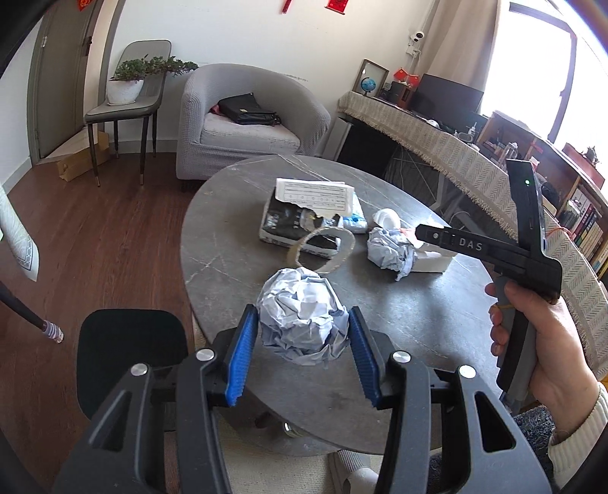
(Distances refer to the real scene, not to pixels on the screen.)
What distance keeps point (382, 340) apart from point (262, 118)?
1.235 metres

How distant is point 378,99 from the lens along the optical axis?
1.215 m

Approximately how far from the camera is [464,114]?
38.41 inches

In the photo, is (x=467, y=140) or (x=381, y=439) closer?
(x=381, y=439)

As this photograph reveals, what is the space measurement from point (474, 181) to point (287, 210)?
35.63 inches

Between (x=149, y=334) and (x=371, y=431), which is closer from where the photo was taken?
(x=371, y=431)

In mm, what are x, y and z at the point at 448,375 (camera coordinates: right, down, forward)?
(56, 47, 67)

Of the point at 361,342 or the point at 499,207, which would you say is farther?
the point at 499,207

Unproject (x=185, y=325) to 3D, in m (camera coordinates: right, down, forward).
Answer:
(-0.349, 0.220, 0.616)

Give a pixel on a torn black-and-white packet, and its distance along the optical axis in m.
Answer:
[288, 224], 0.210 m

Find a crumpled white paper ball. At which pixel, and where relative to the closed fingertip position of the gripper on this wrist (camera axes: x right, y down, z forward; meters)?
[300,300], offset (-0.001, -0.012, -0.020)

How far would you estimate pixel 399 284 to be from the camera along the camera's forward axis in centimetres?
23.1

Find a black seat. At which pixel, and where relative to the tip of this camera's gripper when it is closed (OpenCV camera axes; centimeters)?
(129, 342), offset (-35.5, 15.1, 22.5)

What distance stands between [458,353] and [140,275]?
872mm

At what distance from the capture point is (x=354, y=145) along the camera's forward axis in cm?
148.9

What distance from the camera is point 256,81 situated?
113.1 centimetres

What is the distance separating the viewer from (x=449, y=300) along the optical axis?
0.237m

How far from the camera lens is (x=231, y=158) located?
96.6 centimetres

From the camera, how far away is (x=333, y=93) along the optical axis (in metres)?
1.416

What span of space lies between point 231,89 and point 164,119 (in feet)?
1.657
